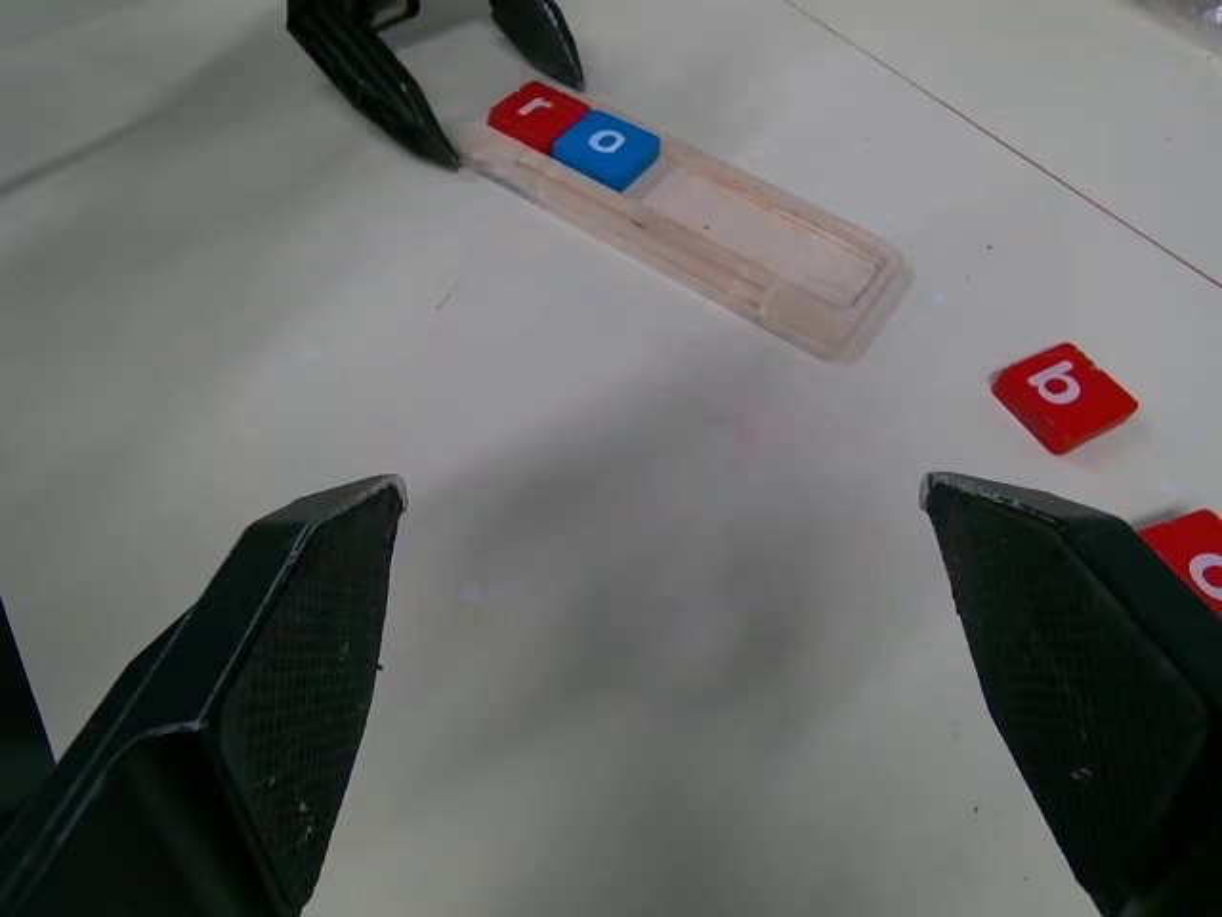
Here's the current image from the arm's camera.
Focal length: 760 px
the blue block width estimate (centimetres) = 3.2
